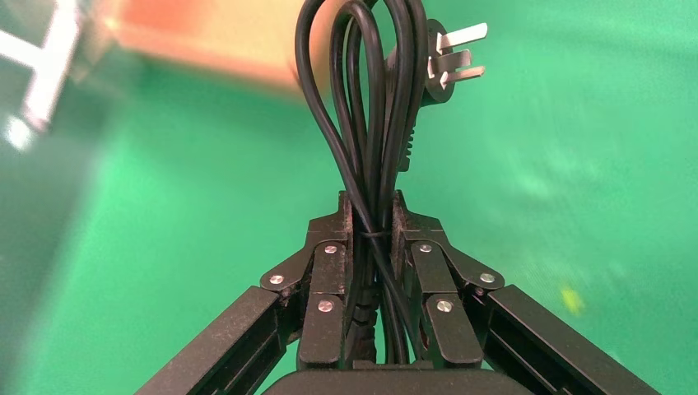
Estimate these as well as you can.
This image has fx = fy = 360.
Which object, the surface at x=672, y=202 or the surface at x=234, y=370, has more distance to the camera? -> the surface at x=672, y=202
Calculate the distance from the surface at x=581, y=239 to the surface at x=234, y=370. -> about 21.5 cm
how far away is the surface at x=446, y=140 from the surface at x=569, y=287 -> about 12.1 cm
